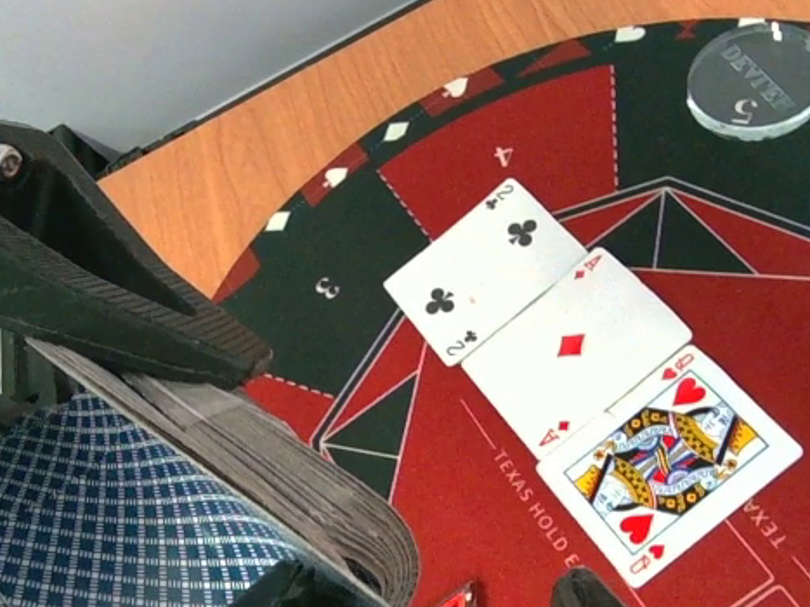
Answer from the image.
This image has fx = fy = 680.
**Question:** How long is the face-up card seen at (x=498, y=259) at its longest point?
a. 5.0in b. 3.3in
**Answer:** b

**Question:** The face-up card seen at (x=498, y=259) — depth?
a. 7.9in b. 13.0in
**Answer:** b

